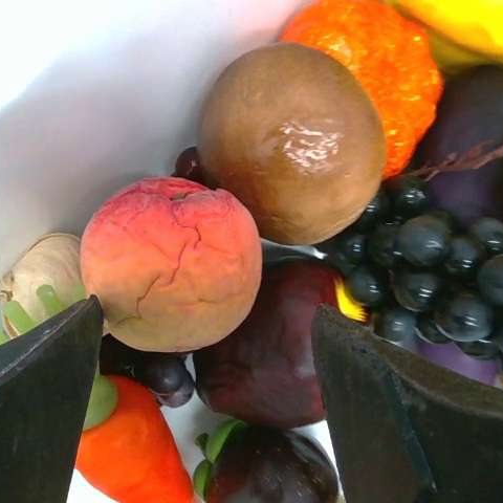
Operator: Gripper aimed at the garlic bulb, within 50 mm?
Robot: No
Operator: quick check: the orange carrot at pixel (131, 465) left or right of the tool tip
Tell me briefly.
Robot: Left, I think.
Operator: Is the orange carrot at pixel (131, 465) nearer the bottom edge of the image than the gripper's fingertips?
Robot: Yes.
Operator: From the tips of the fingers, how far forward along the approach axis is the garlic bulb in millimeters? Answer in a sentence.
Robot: It's 27 mm.
